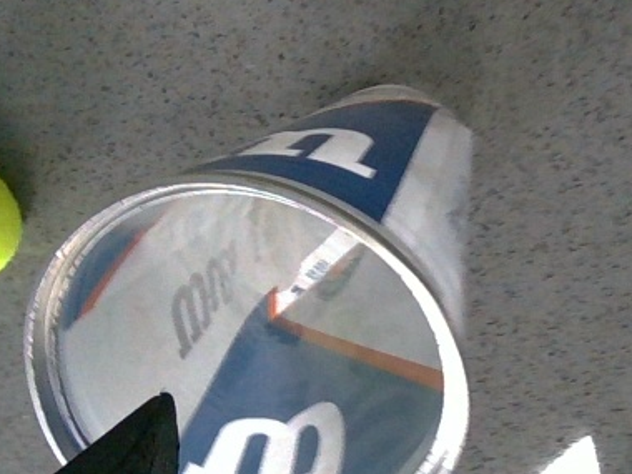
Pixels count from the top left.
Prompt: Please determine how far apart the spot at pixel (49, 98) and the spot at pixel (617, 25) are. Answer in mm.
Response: 267

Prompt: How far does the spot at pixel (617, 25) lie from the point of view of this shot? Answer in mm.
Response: 265

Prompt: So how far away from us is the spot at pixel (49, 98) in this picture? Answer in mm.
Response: 345

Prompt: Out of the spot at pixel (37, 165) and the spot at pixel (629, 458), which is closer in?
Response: spot at pixel (629, 458)

